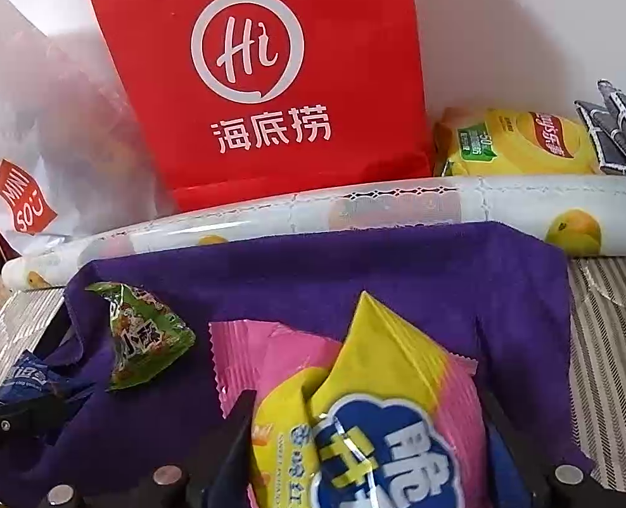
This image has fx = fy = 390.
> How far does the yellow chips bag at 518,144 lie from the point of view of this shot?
approx. 10.8 in
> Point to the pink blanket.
I can't answer that: there isn't a pink blanket in the photo.
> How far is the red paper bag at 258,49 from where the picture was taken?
approx. 9.2 in
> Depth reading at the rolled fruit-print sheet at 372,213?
approx. 9.5 in
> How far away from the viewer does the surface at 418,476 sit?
approx. 2.7 in
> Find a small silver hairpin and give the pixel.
I can't find the small silver hairpin in this picture.
